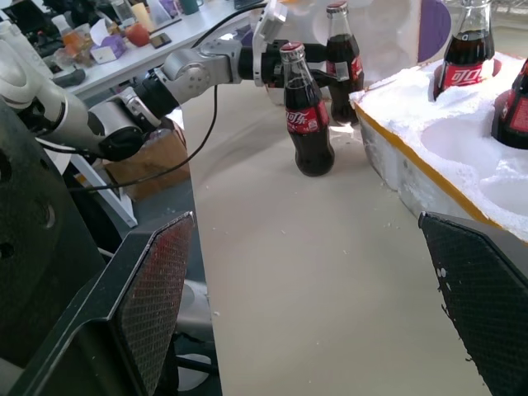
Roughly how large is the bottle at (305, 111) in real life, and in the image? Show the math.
Real span ≈ 17.5 cm
Opposite edges: (294, 42), (316, 175)
Apparent span = sqrt((316 - 294)^2 + (175 - 42)^2) = 135 px
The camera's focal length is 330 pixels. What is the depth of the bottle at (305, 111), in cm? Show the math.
Distance = focal length * real span / apparent span = 330 * 17.5 / 135 = 42.8 cm
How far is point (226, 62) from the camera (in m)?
0.462
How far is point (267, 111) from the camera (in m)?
0.630
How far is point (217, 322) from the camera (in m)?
0.355
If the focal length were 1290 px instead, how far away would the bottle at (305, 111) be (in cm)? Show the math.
Distance = focal length * real span / apparent span = 1290 * 17.5 / 135 = 167.2 cm
